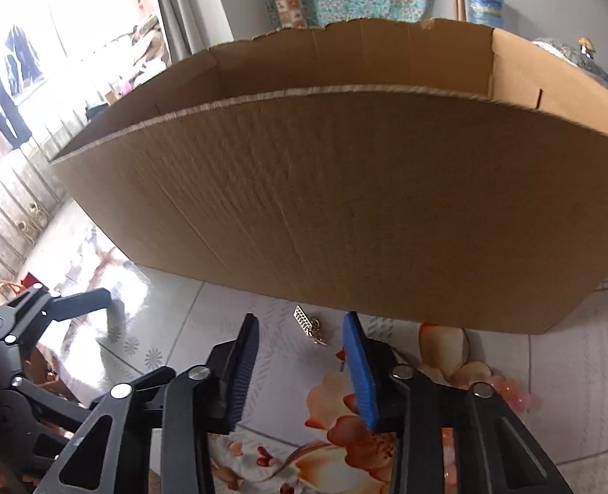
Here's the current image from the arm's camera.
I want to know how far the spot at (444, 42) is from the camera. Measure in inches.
About 6.1 inches.
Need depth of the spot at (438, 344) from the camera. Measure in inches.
Somewhere near 4.7 inches.
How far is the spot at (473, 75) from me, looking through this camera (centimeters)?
It's 16.7 centimeters away.
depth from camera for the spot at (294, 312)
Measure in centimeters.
I'd say 14.8 centimeters.
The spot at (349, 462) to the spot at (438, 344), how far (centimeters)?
They're about 7.3 centimeters apart.
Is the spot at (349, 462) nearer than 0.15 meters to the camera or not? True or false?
True.
